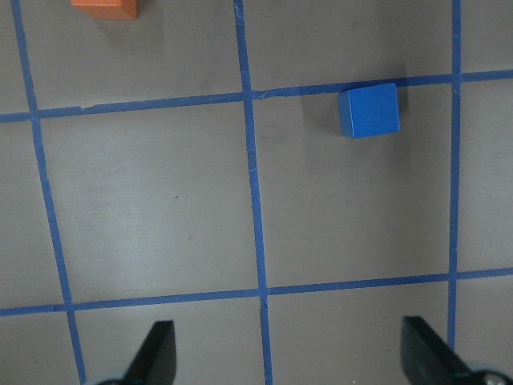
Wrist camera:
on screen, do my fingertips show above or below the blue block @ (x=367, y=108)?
below
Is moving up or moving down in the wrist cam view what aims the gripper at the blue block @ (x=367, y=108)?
up
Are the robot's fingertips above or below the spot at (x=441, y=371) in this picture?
above
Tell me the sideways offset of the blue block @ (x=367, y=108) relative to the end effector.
right 0.099 m
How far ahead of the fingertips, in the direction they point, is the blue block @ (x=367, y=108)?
approx. 0.234 m
